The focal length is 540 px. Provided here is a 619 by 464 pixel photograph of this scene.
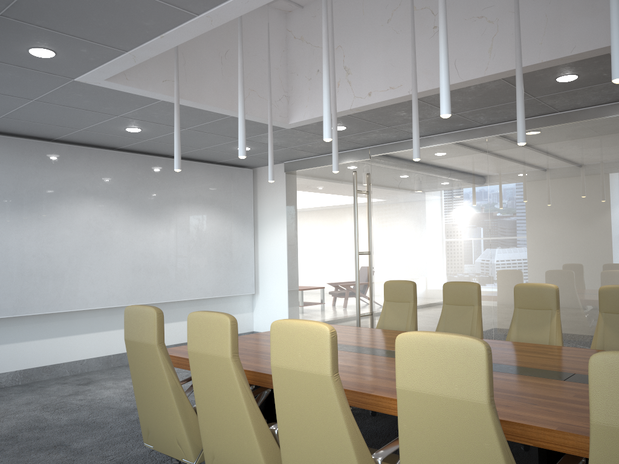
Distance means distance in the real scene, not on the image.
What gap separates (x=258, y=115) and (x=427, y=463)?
517 cm

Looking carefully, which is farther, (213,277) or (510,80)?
(213,277)

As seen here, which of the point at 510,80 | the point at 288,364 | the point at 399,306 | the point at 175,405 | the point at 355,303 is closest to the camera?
the point at 288,364

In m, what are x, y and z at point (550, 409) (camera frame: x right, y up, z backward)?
(1.29, -0.95, -2.88)

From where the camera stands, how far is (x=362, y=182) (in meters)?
9.04

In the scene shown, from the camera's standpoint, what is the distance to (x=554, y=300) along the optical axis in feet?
17.3

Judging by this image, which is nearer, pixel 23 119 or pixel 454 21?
pixel 454 21

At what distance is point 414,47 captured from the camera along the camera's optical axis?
5.17 metres

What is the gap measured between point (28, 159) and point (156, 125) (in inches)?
78.0

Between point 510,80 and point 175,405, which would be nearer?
point 175,405

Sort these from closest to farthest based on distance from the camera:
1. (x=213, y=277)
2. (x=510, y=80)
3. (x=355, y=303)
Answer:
(x=510, y=80)
(x=355, y=303)
(x=213, y=277)

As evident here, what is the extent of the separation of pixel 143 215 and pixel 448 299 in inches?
207

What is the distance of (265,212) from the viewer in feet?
35.0

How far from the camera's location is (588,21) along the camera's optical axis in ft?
15.5

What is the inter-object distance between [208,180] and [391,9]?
16.2 feet

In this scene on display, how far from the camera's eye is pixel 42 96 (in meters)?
5.78

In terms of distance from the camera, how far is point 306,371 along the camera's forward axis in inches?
109

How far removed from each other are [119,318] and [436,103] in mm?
5913

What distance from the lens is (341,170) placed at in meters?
9.34

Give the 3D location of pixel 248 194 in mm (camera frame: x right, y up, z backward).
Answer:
(-1201, 735, -10602)

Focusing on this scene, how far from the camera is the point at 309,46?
696 cm

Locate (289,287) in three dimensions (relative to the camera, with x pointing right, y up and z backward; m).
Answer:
(-0.37, -1.06, -10.13)

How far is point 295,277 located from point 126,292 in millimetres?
3042
